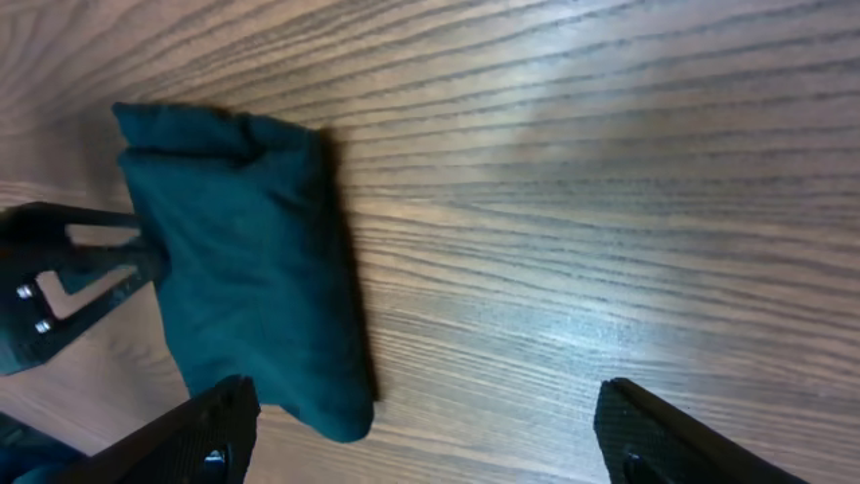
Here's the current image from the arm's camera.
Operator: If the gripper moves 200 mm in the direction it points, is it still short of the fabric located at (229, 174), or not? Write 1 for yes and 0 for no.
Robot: 0
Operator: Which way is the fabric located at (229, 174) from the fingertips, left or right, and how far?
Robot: I'd say 108 mm left.
